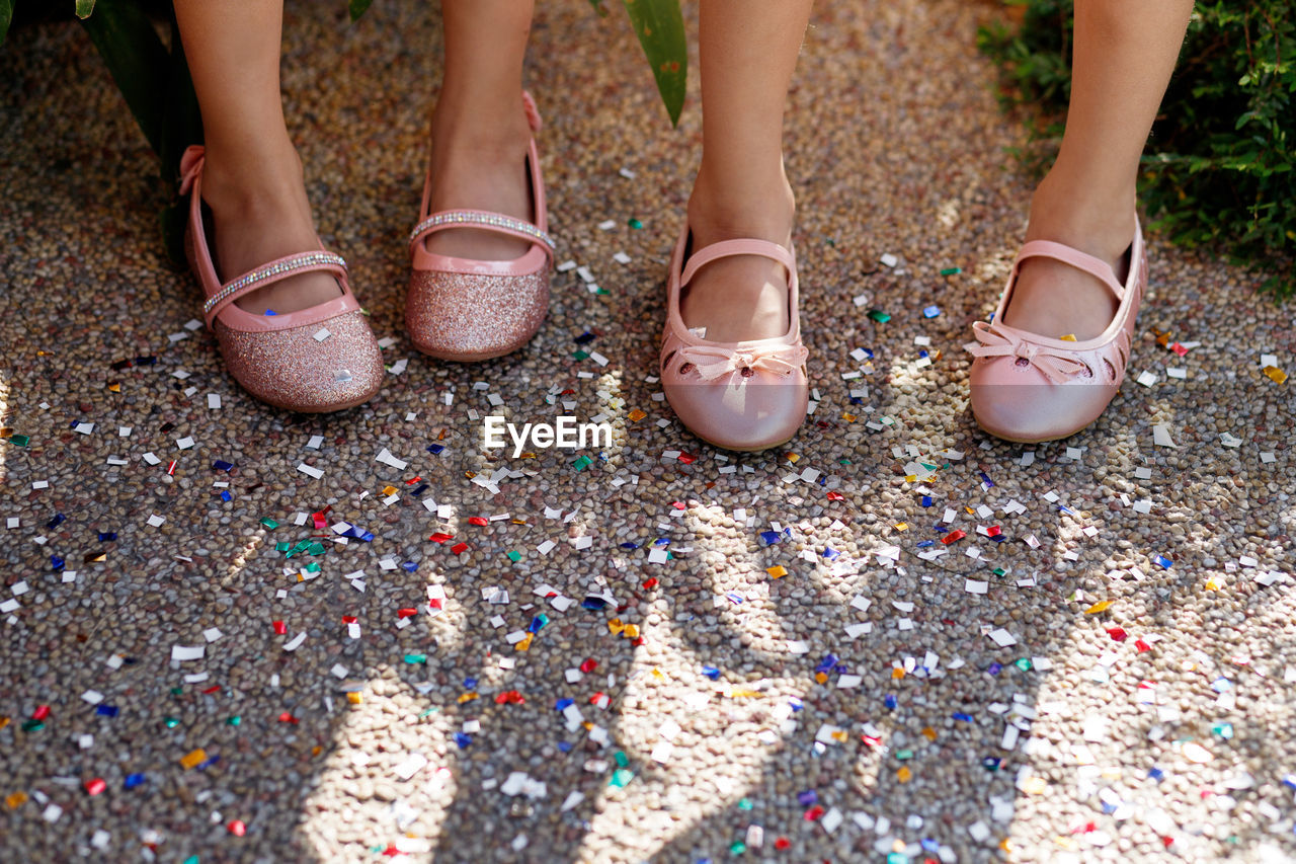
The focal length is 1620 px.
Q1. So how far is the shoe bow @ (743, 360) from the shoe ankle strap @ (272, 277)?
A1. The shoe ankle strap @ (272, 277) lies at a distance from the shoe bow @ (743, 360) of about 21.8 cm.

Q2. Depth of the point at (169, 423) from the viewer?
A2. Measured from the camera, the point at (169, 423) is 74.4 cm away.

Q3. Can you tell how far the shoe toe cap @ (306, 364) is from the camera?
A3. In camera coordinates, the shoe toe cap @ (306, 364) has a depth of 73.1 cm.

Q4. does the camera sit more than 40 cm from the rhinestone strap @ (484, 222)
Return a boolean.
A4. true

